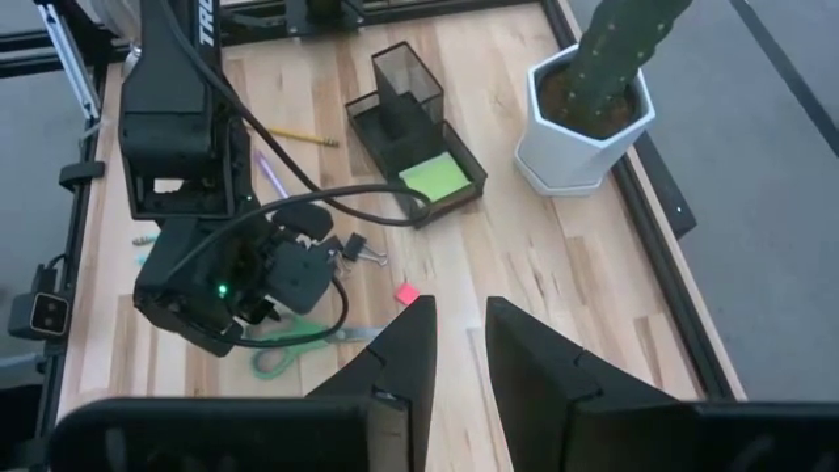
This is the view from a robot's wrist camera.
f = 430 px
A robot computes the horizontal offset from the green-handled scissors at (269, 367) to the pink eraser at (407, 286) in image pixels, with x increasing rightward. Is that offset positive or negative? positive
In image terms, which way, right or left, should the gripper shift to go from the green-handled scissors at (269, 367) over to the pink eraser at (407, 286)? right
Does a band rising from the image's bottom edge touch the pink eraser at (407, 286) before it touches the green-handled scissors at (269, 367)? no
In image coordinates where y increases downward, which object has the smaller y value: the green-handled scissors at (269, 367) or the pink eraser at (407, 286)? the pink eraser
